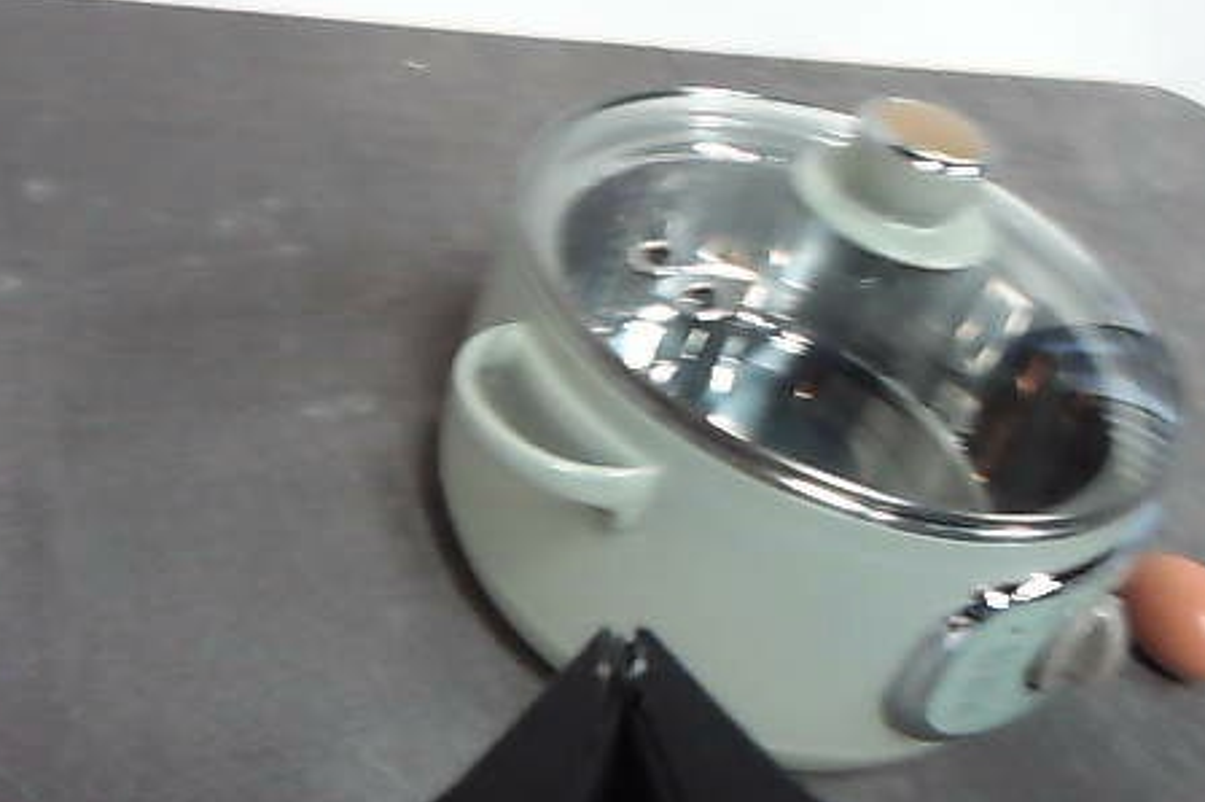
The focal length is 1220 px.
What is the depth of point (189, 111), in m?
0.634
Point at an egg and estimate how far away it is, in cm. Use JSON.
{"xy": [1195, 620], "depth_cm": 50.3}
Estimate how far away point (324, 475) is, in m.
0.469
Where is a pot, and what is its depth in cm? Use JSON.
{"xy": [765, 558], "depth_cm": 34.1}
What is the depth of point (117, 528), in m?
0.423
